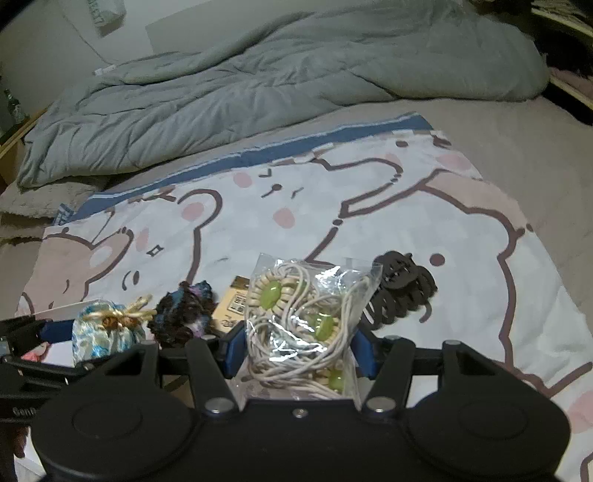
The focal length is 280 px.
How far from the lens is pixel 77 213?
0.50 m

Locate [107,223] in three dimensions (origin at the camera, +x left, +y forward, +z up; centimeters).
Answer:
(41.1, 47.6, 7.2)

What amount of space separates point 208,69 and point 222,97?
259mm

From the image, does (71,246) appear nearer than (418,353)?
No

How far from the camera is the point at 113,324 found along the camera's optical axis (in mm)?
155

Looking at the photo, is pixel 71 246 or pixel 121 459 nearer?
pixel 121 459

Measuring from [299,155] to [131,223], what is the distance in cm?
34.3

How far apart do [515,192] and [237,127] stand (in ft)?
2.01

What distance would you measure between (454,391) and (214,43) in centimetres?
119.6

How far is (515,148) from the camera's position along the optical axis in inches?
16.97

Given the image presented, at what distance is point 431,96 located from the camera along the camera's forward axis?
600 mm

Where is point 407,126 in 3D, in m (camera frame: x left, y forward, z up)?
(-0.217, 0.497, 0.271)

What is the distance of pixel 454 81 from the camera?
56.4 cm

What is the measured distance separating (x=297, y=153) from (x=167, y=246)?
28.9cm

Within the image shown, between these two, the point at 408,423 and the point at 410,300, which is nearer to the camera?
the point at 408,423

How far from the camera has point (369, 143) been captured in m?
0.47

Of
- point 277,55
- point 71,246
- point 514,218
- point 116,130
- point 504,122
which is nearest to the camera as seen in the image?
point 514,218

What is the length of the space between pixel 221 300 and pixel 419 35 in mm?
965

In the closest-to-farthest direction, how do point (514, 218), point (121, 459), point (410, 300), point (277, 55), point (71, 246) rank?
point (121, 459) → point (410, 300) → point (514, 218) → point (71, 246) → point (277, 55)

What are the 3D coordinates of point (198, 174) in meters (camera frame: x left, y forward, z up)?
(0.209, 0.513, 0.167)

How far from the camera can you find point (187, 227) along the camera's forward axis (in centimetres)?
42.1

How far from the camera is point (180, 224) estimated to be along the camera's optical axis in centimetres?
42.8

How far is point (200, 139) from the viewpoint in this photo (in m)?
0.60
